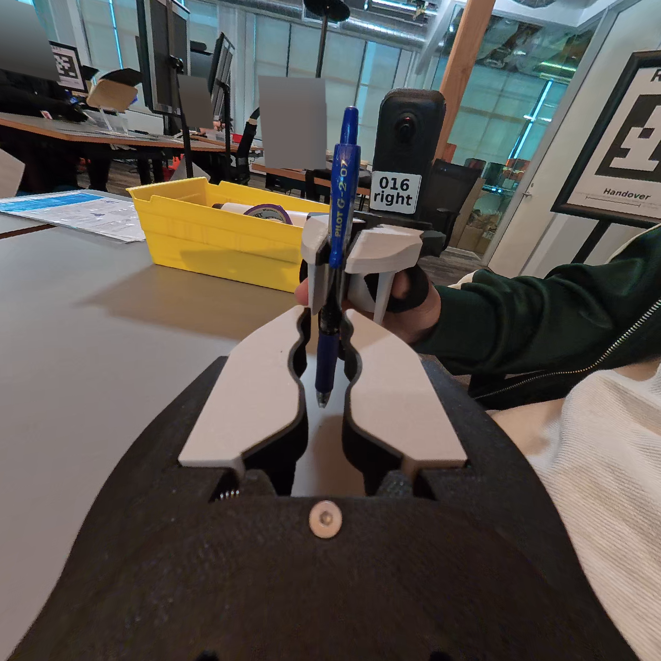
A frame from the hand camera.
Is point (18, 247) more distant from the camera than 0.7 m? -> nope
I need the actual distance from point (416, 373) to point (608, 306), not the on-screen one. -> 0.34 m
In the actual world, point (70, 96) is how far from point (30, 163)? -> 1.05 m
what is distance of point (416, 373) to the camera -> 0.09 m
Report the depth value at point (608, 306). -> 0.29 m
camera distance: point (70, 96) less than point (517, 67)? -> yep
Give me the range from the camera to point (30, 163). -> 1.78 m
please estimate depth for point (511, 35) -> 3.73 m
